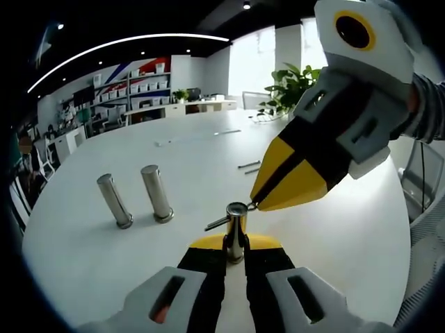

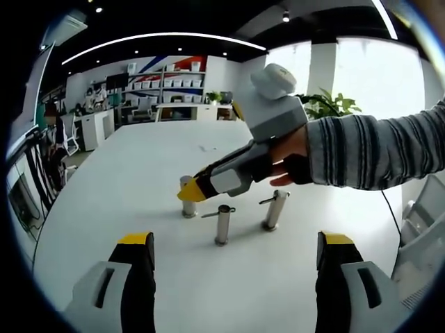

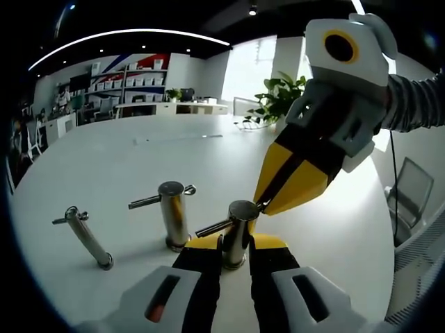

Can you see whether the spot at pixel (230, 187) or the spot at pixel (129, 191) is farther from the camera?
the spot at pixel (230, 187)
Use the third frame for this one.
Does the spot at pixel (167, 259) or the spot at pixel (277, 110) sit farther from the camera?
the spot at pixel (277, 110)
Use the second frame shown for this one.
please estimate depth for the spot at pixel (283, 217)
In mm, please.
237 millimetres
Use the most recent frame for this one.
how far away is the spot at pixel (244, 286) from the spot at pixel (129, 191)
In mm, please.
188 millimetres
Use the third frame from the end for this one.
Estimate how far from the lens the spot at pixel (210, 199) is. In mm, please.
191 millimetres
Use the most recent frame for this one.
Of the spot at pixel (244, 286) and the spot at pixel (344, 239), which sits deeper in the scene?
the spot at pixel (344, 239)
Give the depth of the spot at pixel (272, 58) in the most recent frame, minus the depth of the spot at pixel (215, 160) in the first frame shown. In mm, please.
2128 millimetres
